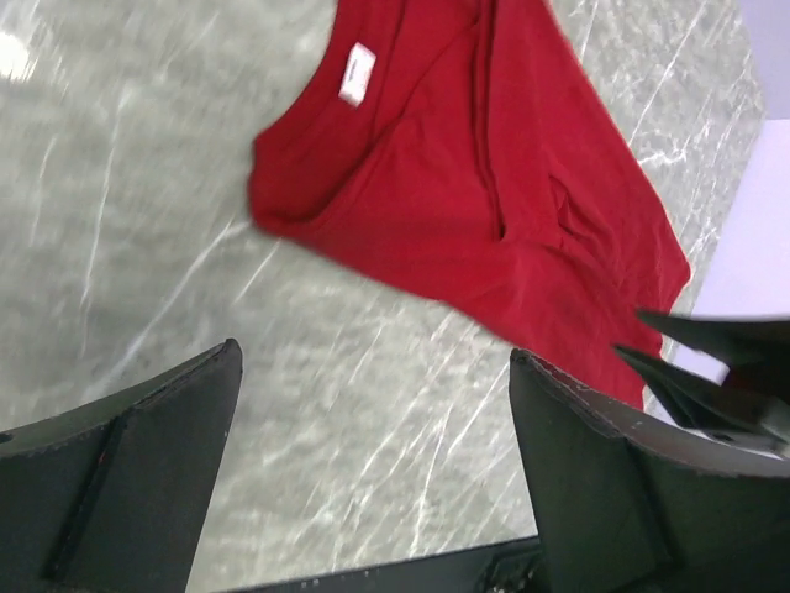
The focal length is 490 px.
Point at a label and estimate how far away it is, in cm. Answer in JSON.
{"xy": [361, 58], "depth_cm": 26.7}
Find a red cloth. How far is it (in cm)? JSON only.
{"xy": [482, 185], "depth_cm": 33.9}
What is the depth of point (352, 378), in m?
0.334
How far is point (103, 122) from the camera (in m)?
0.205
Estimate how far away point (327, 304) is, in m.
0.305
